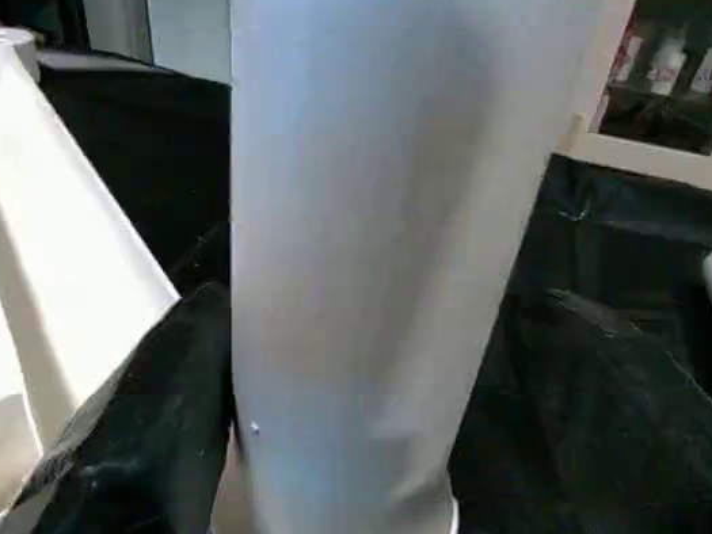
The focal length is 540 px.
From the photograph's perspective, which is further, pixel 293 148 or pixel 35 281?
pixel 35 281

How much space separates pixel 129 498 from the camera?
5.4 cm

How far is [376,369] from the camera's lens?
0.061 metres

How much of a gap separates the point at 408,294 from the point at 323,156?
17 millimetres

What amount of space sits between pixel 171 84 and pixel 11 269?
0.329 m

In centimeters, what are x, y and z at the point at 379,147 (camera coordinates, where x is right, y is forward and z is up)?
(0.2, 5.0, 1.1)

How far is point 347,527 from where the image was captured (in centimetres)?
7.5

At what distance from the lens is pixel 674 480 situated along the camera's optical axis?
0.061m

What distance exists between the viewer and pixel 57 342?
23.4 cm

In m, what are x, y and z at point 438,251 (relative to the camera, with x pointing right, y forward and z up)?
(0.008, 0.055, 0.002)

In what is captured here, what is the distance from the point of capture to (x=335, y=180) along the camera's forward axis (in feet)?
0.172

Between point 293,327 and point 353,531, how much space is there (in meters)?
0.035

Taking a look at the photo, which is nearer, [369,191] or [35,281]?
[369,191]

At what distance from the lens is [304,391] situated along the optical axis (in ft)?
0.209

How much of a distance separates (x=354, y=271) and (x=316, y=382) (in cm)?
1.6

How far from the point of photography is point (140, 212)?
0.372m

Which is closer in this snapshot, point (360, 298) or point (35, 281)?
point (360, 298)

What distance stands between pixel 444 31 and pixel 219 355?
50 millimetres

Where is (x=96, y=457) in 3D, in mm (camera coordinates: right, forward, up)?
(-27, 54, -20)

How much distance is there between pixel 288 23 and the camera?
47 millimetres
